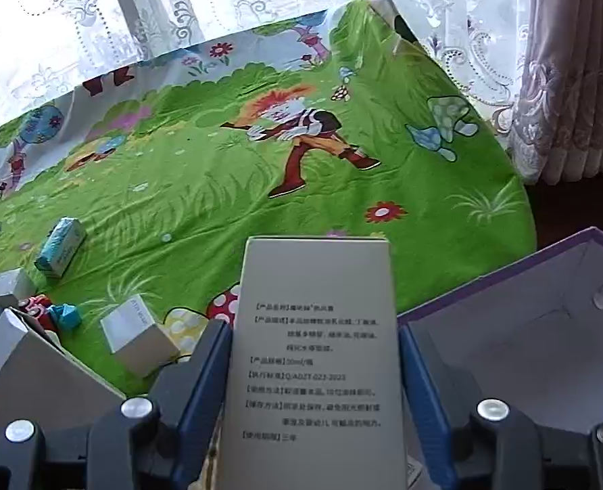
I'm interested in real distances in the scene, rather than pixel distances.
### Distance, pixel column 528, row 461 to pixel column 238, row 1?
827 mm.

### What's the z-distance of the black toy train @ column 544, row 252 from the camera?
I'd need a view that shows the black toy train, and this one doesn't.

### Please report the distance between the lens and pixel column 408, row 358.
108 mm.

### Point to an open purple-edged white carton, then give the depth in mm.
column 581, row 361, 315 mm

